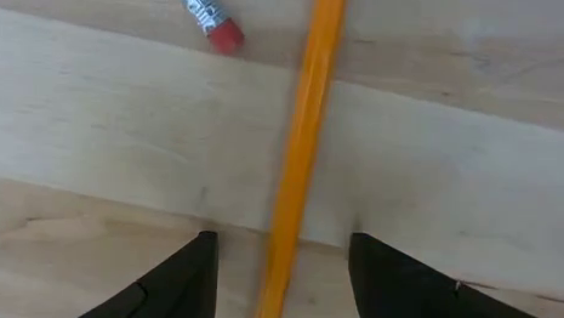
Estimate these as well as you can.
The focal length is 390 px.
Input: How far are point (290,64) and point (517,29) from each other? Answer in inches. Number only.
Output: 2.2
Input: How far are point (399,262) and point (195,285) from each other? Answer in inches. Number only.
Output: 1.7
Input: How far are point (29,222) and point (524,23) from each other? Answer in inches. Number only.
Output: 5.6
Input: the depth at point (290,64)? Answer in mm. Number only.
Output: 102
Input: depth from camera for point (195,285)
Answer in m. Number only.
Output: 0.075
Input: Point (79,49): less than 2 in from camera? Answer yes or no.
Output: no
